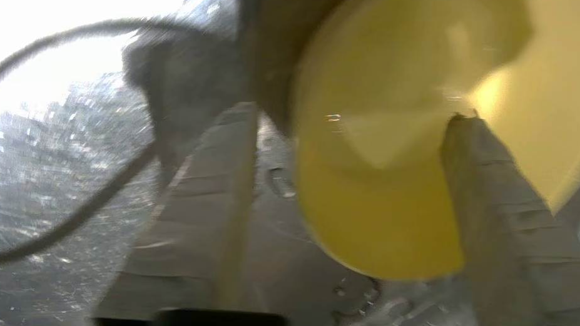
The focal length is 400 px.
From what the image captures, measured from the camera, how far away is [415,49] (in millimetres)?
163

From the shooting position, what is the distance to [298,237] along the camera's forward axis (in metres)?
0.214

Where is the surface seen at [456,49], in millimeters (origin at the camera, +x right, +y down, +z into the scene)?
(71, -48, 167)

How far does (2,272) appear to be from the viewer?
0.178 meters

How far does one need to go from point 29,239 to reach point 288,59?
0.133 m

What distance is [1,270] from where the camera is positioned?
17.7 cm

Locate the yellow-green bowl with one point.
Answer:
[430,127]

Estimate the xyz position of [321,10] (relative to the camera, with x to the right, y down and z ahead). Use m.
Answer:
(0.013, -0.060, 0.158)

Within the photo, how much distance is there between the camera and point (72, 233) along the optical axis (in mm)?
184

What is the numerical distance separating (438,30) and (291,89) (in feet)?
0.216

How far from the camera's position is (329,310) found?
0.773ft

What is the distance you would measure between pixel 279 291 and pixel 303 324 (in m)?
0.033

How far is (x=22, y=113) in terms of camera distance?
15.4cm

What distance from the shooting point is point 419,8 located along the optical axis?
0.159 metres
